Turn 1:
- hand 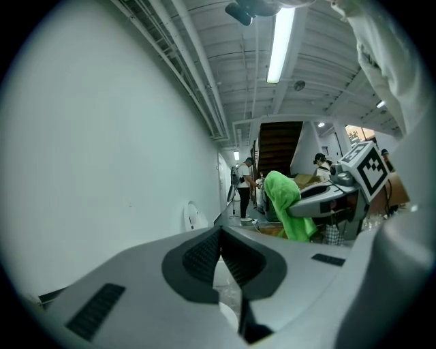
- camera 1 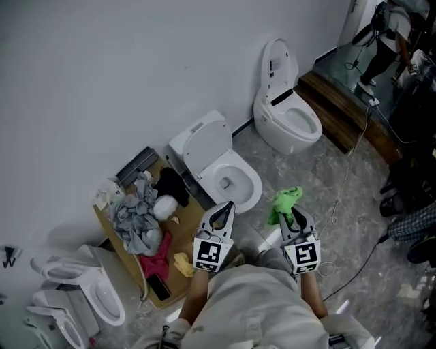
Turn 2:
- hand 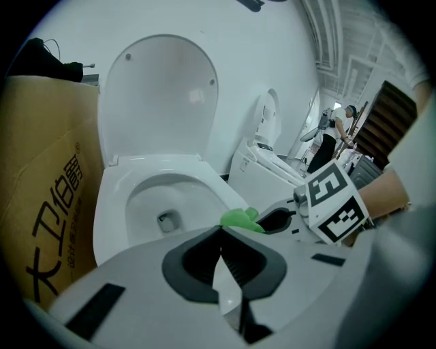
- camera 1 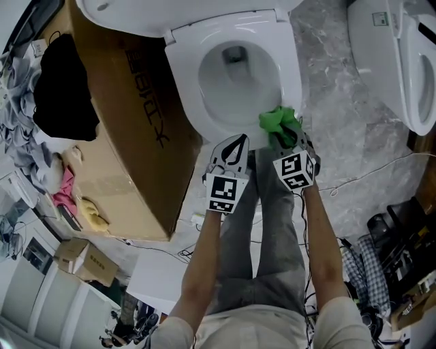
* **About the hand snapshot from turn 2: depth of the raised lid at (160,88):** 0.21 m
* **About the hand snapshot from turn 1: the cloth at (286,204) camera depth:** 0.15 m
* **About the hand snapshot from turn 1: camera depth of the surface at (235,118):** 2.27 m
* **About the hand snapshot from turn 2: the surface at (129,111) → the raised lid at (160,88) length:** 0.11 m
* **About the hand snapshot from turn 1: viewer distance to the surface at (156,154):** 0.80 m
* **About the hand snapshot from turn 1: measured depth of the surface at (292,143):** 2.61 m
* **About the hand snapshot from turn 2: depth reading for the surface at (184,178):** 0.34 m
